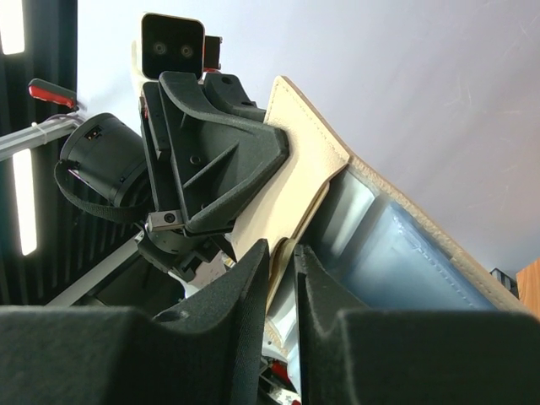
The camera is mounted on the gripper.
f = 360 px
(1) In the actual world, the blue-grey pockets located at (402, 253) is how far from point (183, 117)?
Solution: approximately 5.8in
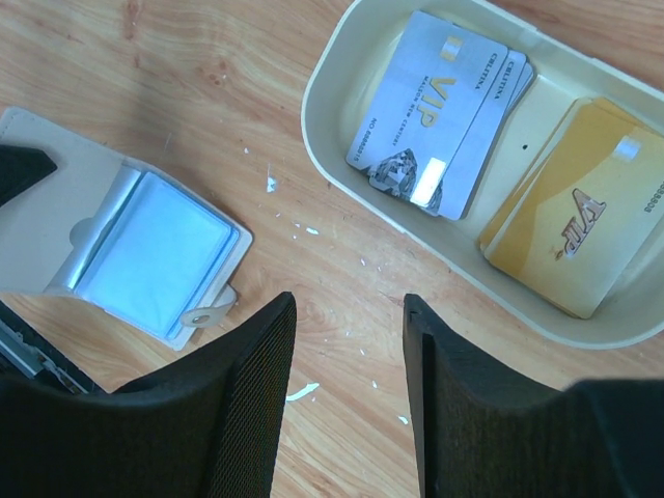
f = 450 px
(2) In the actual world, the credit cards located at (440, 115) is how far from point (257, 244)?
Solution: approximately 5.7in
